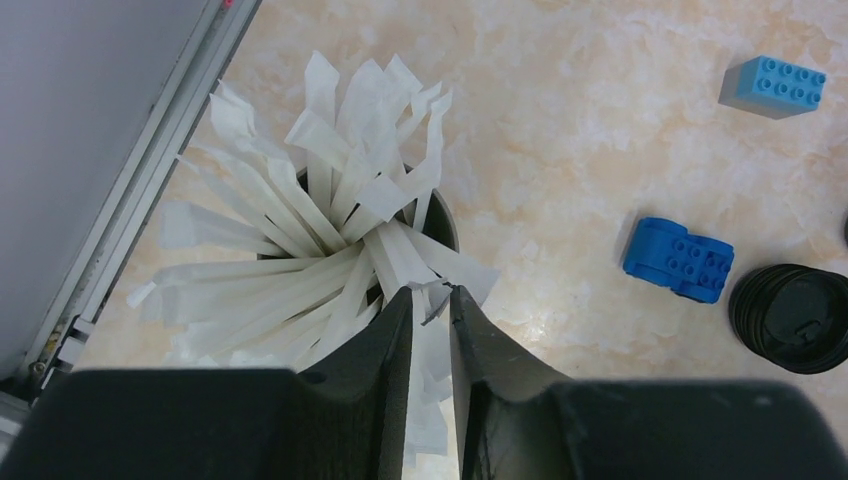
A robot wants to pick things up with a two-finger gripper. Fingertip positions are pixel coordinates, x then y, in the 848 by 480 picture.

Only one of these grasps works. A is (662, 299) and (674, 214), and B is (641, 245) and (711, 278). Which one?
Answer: A

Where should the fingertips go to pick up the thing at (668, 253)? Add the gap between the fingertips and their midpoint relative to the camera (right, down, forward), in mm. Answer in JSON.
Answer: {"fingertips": [[661, 301], [692, 222]], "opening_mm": 77, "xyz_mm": [225, 20, 394]}

